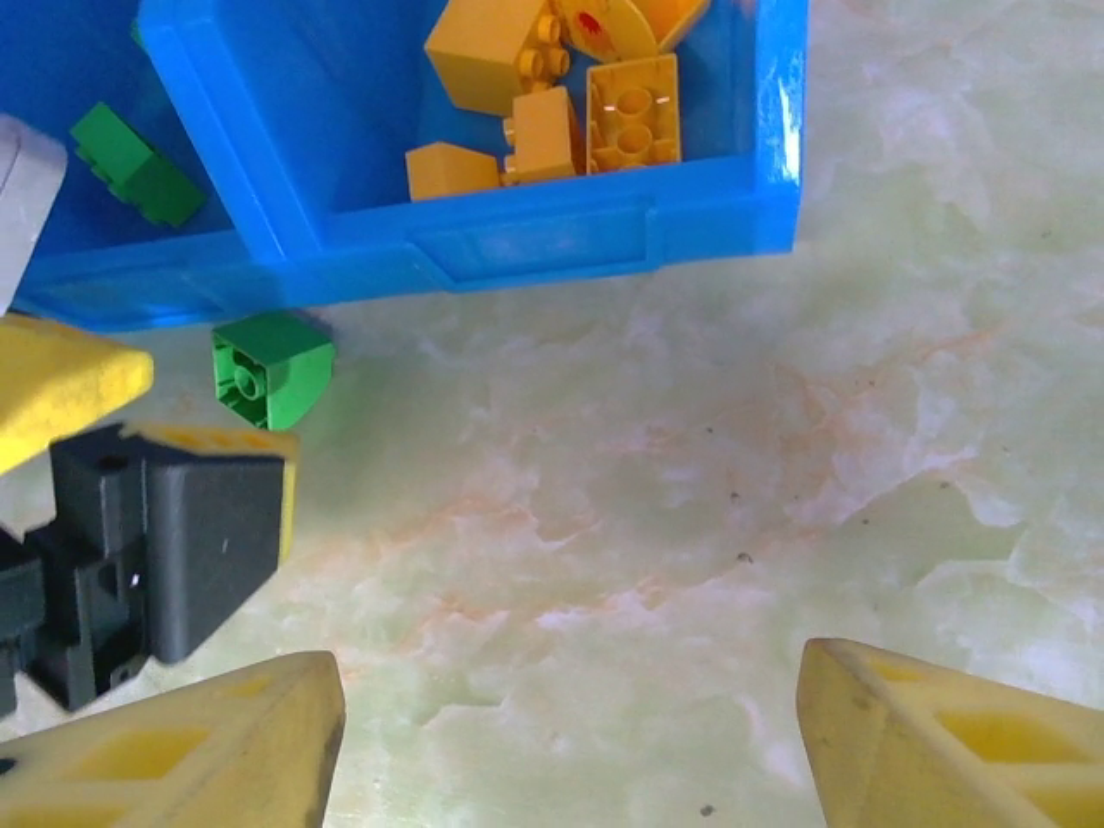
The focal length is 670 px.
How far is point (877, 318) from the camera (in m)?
0.22
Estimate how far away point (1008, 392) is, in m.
0.20
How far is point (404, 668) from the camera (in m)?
0.22
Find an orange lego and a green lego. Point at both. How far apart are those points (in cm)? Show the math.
Orange lego: pixel (492, 50), depth ≈ 24.1 cm
Green lego: pixel (273, 363), depth ≈ 23.2 cm
Offset in the image plane ≈ 13.6 cm
Depth offset = 24.1 - 23.2 = 0.9 cm
Total distance = √(offset in the image plane² + depth offset²) = √(13.6² + 0.9²) = 13.6 cm
